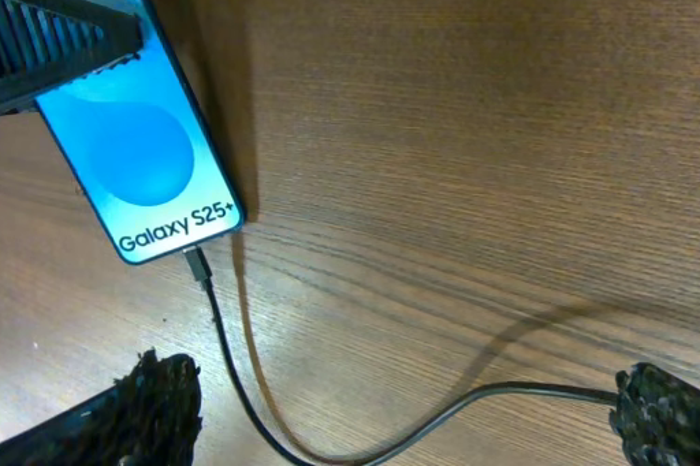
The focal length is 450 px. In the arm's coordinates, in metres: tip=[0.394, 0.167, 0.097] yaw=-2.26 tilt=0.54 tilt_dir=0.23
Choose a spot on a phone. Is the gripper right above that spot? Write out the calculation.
Phone: pixel (133, 152)
Spot straight below the gripper: (523, 276)
Error right in the image ≈ -0.204 m
Error up in the image ≈ 0.053 m
Image right, in the arm's axes = (cos(yaw), sin(yaw)) = (cos(-2.26), sin(-2.26)) = (-0.636, -0.772)
Image up, in the arm's axes = (-sin(yaw), cos(yaw)) = (0.772, -0.636)
Move = error right × image right + error up × image up = -0.204 × (-0.636, -0.772) + 0.053 × (0.772, -0.636) = (0.171, 0.124) m
Goal = tip + move = (0.394, 0.167) + (0.171, 0.124) = (0.565, 0.291) m
Length of the move = √(0.171² + 0.124²) = 0.211 m
Lined up (within 0.02 m)? 0.211 ≥ 0.02, so no
